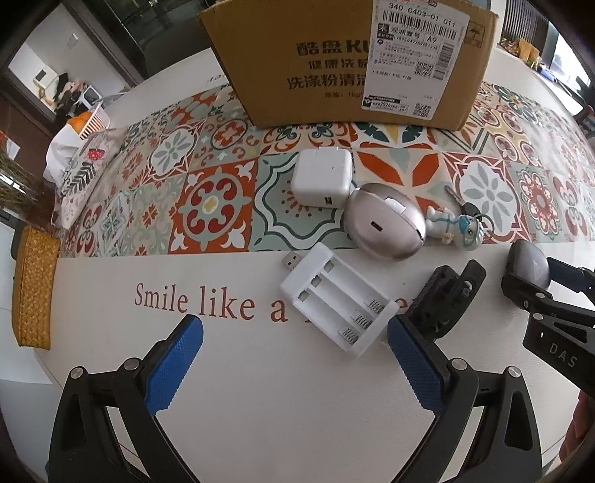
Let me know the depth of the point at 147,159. 0.267 m
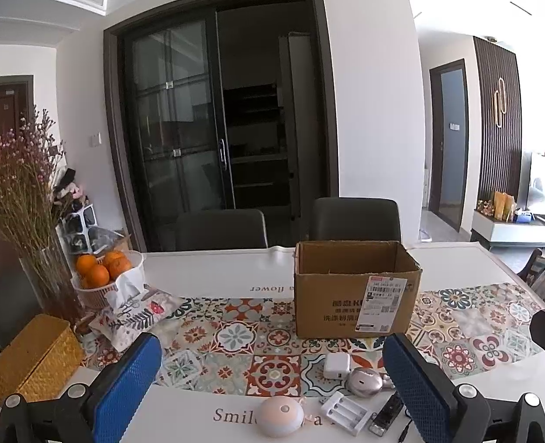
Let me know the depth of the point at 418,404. 0.065 m
